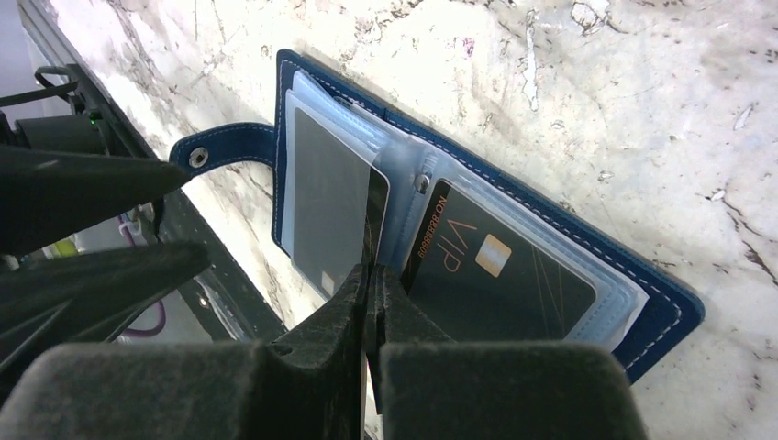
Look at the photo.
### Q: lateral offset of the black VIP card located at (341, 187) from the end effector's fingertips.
Left: 1.1 centimeters.

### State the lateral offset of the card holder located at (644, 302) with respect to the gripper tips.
Right: 6.5 centimeters.

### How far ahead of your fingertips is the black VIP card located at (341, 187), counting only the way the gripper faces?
2.1 centimeters.

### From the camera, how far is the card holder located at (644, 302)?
9.1 centimeters.

